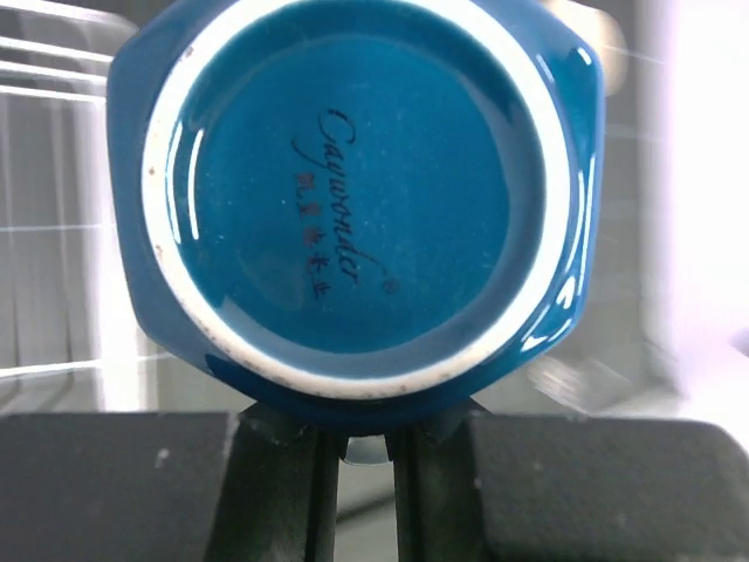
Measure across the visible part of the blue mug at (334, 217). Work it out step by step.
Actual size: about 7.9 cm
Edges: (117, 217), (596, 217)
Size in pixels = 596 - 117 = 479 px
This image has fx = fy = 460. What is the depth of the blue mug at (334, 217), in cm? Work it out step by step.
Distance from the camera = focal length * actual size / size in pixels = 460 * 7.9 / 479 = 7.6 cm
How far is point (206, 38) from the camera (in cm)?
6.9
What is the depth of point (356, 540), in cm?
46.2
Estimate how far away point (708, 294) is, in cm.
69.7
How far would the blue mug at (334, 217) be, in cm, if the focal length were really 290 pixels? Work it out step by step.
Distance from the camera = focal length * actual size / size in pixels = 290 * 7.9 / 479 = 4.8 cm
